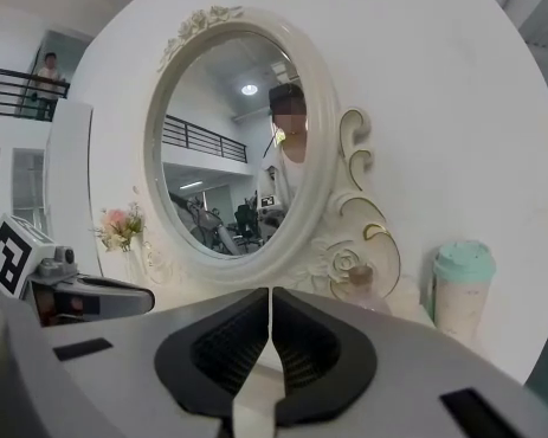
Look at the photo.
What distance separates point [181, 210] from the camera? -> 16.9 in
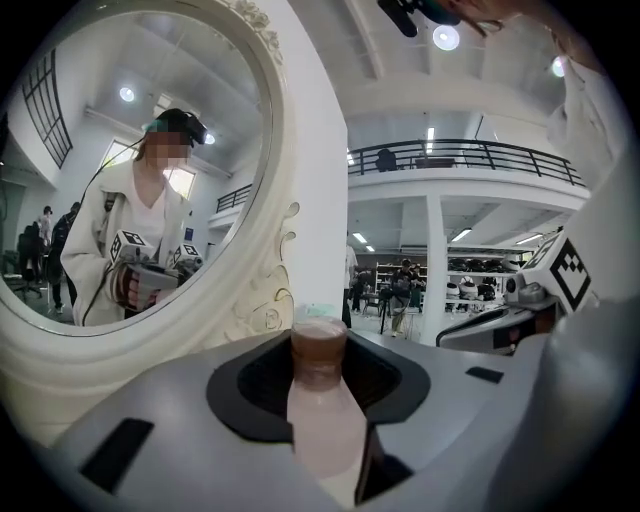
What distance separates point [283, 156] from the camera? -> 9.7 in
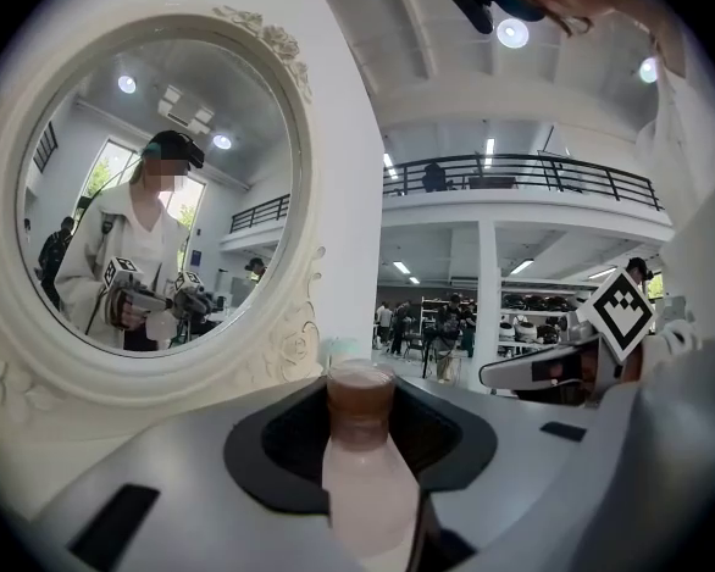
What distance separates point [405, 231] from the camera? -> 119.4 in
